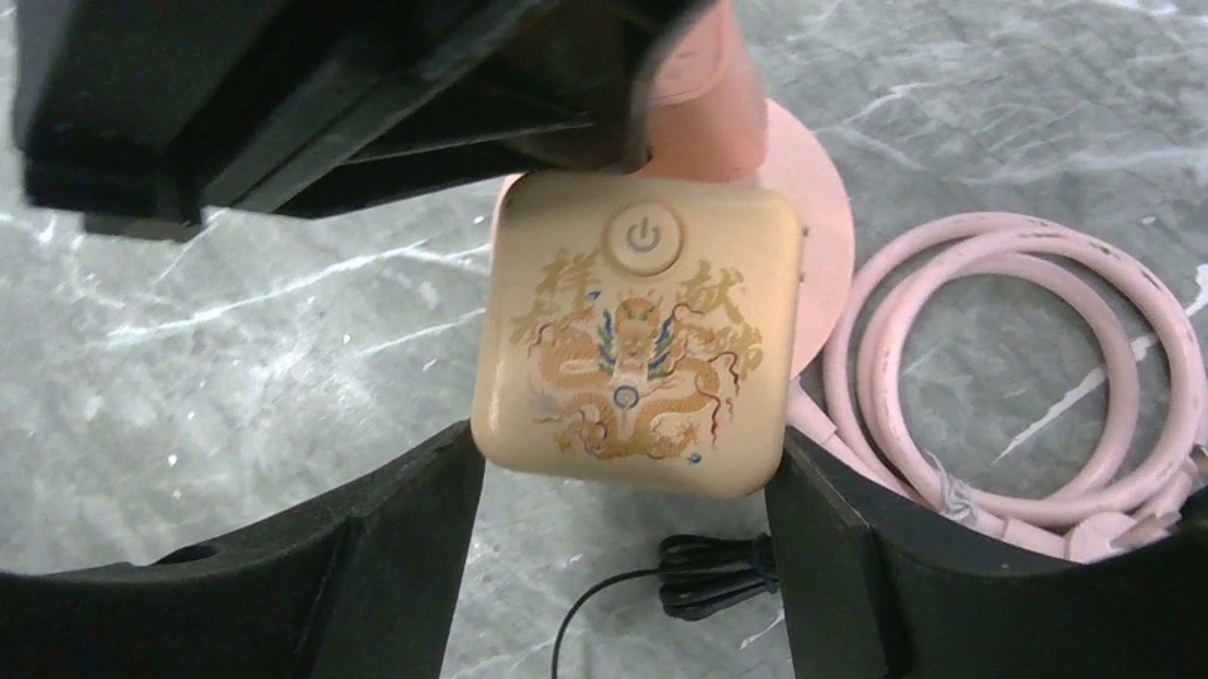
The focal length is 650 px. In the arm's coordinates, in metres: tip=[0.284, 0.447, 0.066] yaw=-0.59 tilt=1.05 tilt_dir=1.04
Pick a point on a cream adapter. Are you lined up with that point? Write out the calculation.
Cream adapter: at (631, 338)
Spot straight below the gripper: (623, 439)
Offset right in the image ≈ 0.007 m
Offset up in the image ≈ 0.015 m
Image right, in the arm's axes = (cos(yaw), sin(yaw)) = (cos(-0.59), sin(-0.59)) = (0.831, -0.556)
Image up, in the arm's axes = (-sin(yaw), cos(yaw)) = (0.556, 0.831)
Move = offset right · image right + offset up · image up = 0.007 · (0.831, -0.556) + 0.015 · (0.556, 0.831) = (0.014, 0.009) m
New position = tip + move = (0.284, 0.447) + (0.014, 0.009) = (0.298, 0.456) m
Length of the move = √(0.014² + 0.009²) = 0.017 m
Lined up (within 0.02 m)? 0.017 < 0.02, so yes
